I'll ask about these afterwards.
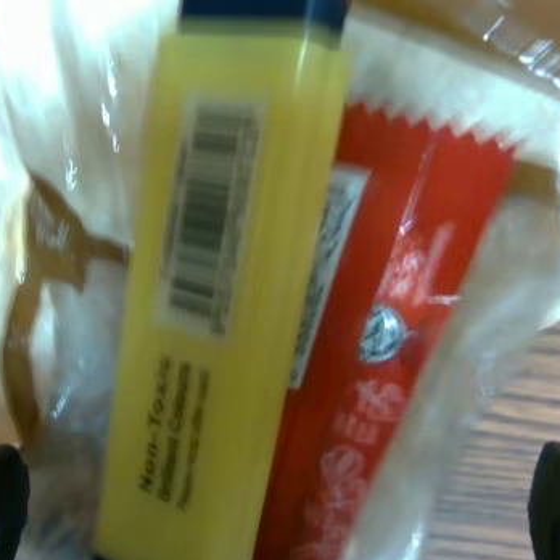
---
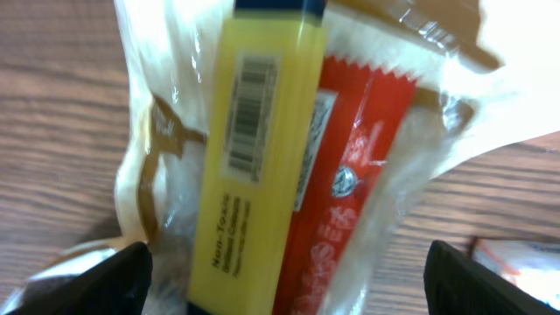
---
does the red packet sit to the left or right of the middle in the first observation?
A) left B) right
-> B
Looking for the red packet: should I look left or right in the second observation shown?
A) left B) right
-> B
